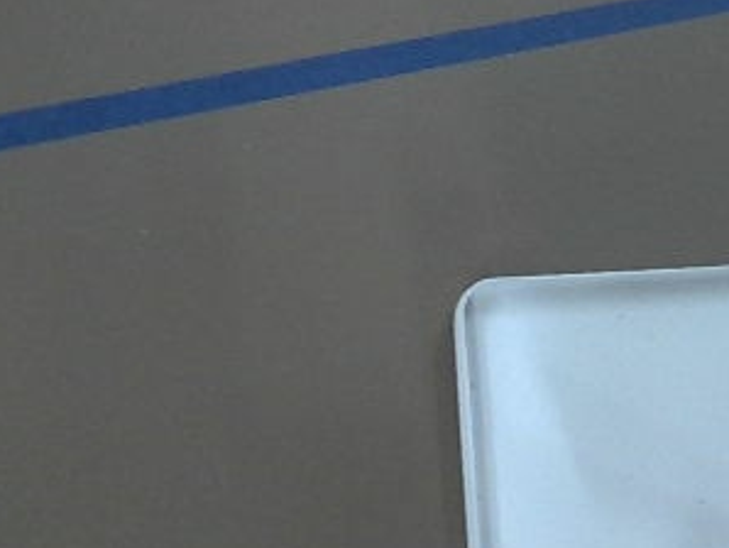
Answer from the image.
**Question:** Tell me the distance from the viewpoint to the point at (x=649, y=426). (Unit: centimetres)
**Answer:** It's about 32.4cm away.

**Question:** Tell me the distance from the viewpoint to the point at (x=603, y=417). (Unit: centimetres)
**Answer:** It's about 32.3cm away.

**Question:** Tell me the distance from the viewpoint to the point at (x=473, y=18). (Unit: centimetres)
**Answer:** It's about 33.7cm away.

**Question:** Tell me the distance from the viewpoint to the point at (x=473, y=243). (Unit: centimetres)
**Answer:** It's about 32.7cm away.

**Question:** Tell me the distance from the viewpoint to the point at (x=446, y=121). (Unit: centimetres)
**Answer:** It's about 33.1cm away.

